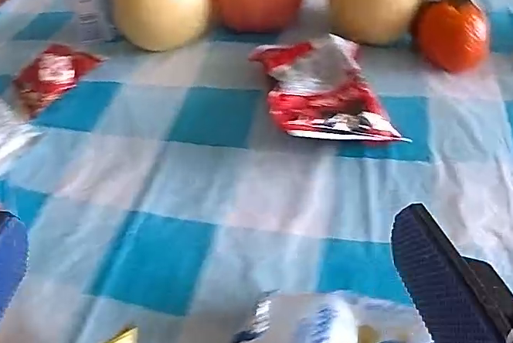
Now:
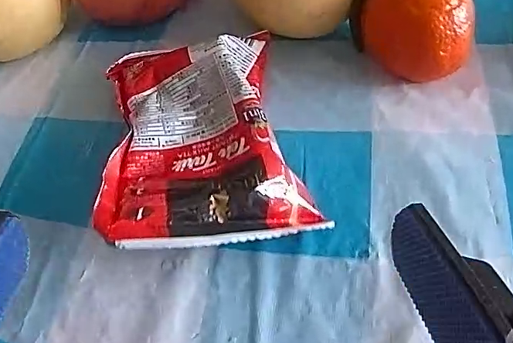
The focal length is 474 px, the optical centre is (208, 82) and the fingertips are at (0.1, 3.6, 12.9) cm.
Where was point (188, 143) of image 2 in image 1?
[318, 92]
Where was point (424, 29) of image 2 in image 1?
[458, 35]
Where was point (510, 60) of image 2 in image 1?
out of view
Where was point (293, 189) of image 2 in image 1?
[384, 118]
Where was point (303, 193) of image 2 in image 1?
[388, 123]
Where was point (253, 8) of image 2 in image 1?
[348, 21]
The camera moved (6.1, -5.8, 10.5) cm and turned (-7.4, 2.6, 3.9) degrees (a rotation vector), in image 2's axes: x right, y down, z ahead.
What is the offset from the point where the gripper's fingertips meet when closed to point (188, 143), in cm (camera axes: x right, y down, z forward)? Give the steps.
In image 1: (318, 92)
Lens distortion: small
Without the rotation = (318, 92) rotated by (7.4, -2.6, -3.9) degrees = (295, 24)
Shift in y = 24 - 143 = -119 px
Pixels from centre = 24 - 82 = -58 px
Depth = (focal length * move down - pixels from centre * move ahead) / shift = (474 * (-5.8) - (-58) * 10.5) / (-119) = (-2749.2 - (-609)) / (-119) = -2140.2 / (-119) = 18.0 cm
Right of the camera = (x - centre x) * depth / focal length = (188 - 208) * 18.0 / 474 = -0.8 cm
Down from the camera = (y - centre y) * depth / focal length = (143 - 82) * 18.0 / 474 = 2.3 cm
Offset = (right, down, depth) - fingertips = (-0.8, 2.3, 18.0) - (0.1, 3.6, 12.9) = (-0.9, -1.3, 5.1) cm
Between the fingers? no
